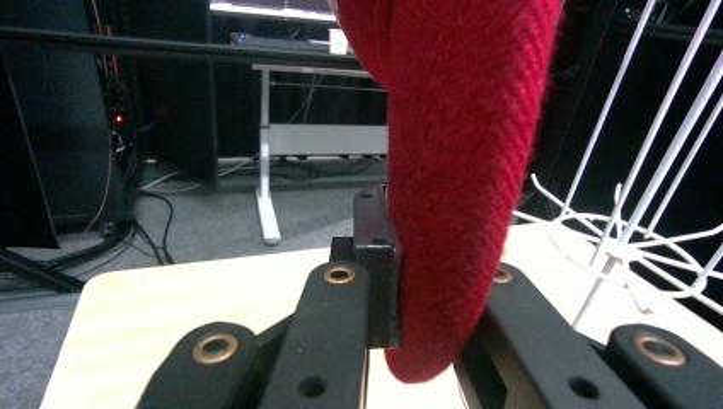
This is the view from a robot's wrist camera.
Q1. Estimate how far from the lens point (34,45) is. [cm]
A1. 81.8

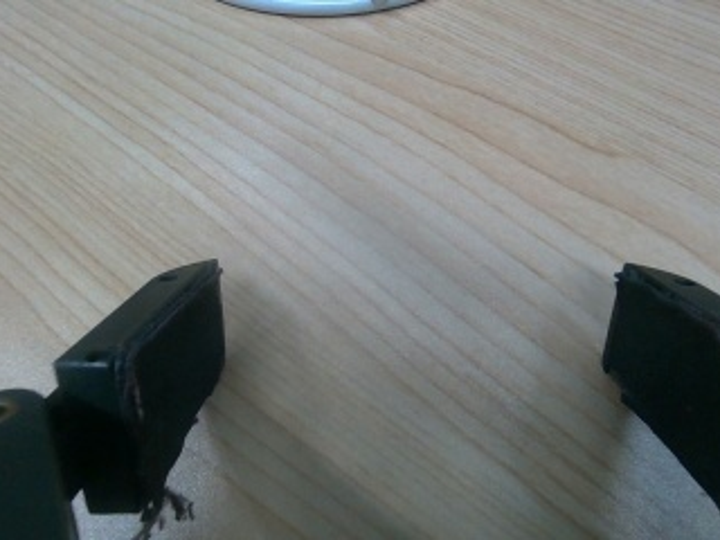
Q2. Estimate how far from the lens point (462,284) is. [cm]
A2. 11.4

